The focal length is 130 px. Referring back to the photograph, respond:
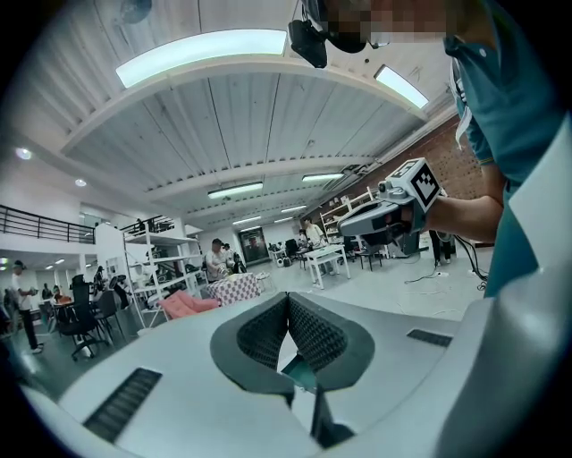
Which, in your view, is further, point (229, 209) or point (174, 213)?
point (229, 209)

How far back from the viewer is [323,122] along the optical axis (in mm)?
2320

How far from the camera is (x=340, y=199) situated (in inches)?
228.86

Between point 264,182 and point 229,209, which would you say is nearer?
point 264,182

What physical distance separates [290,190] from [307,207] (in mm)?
1660

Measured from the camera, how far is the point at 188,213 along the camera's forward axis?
476.8cm

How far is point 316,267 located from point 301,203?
4.106 m

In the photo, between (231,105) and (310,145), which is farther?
(310,145)

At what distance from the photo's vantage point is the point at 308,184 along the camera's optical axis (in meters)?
5.664

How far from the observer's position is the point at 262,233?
23.453ft

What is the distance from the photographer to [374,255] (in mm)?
4527

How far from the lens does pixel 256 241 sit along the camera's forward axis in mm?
7086

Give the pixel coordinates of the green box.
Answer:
(300,370)

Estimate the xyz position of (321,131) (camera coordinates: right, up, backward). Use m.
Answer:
(0.808, 2.122, -2.618)

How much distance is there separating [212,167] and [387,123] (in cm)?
451.3

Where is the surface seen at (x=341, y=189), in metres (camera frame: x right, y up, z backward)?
(2.764, 1.817, -6.191)

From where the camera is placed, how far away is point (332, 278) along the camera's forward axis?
3884 millimetres

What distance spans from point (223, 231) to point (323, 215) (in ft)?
17.107
